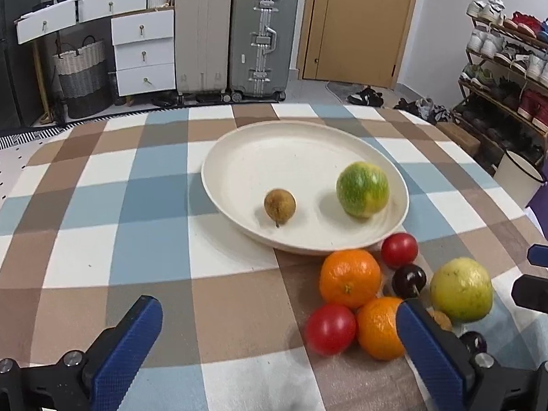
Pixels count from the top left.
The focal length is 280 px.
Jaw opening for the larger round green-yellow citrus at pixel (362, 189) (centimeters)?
Approx. 4.6 cm.
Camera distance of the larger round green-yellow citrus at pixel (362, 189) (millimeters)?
Approx. 220 mm.
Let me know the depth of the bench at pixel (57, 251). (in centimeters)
Approx. 19.3 cm.
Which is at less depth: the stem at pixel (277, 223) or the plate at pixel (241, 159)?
The stem.
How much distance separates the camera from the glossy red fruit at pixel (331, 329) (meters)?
Approx. 0.148 m.
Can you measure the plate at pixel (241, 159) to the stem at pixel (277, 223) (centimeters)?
Approx. 10.1 cm.
